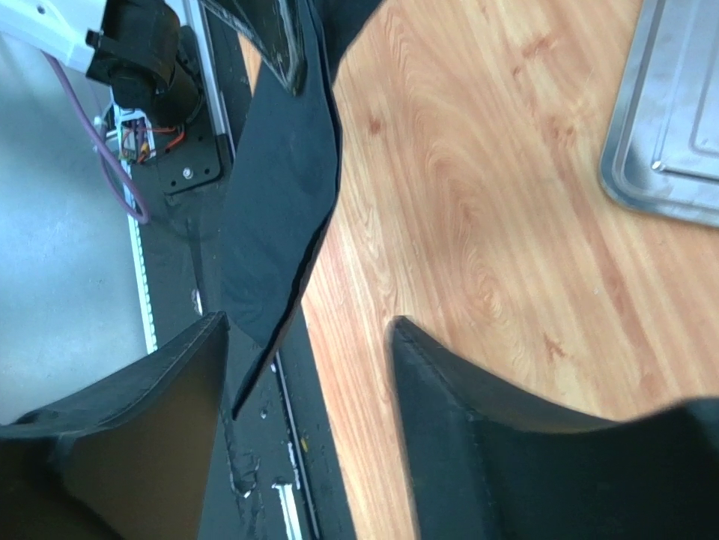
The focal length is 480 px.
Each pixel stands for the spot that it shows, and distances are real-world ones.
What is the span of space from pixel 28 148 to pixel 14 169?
32 millimetres

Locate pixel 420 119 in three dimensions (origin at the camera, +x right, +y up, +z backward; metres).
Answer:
(0.059, 0.148, -0.483)

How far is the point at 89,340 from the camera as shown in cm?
48.7

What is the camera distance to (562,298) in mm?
431

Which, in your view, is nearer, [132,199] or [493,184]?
[493,184]

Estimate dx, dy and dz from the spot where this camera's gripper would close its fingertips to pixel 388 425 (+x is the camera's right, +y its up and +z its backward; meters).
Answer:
(0.041, -0.121, -0.283)

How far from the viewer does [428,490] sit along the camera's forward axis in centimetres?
10.4

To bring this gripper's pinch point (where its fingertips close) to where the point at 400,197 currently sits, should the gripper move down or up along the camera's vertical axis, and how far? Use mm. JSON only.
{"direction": "up", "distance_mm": 86}

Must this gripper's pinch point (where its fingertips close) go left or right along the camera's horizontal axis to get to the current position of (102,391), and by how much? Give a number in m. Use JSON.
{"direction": "left", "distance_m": 0.031}

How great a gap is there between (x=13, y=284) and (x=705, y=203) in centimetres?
69.3

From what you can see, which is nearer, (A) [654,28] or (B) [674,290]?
(B) [674,290]

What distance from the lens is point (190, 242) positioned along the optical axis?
49.1 centimetres

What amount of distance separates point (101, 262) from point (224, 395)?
0.678ft

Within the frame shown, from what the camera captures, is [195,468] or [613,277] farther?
[613,277]

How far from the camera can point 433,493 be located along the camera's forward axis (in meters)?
0.10

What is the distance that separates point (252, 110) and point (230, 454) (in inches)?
14.34

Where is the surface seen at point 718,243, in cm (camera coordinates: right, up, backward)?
(28.9, 2.2, -42.2)

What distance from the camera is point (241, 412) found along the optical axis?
0.45 meters

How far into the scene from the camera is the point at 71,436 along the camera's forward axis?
55 mm

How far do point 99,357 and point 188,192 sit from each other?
7.79 inches

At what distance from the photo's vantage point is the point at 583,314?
0.43 meters

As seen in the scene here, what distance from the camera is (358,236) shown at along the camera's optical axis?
1.540ft

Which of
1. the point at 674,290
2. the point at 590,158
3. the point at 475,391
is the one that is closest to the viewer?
the point at 475,391

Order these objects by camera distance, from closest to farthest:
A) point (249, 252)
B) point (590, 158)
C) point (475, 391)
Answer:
point (475, 391)
point (249, 252)
point (590, 158)

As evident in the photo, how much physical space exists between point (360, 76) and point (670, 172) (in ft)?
0.97

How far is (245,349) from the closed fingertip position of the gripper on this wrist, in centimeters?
33.3

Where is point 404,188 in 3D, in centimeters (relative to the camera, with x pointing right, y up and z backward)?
(4.2, 7.8, -47.1)
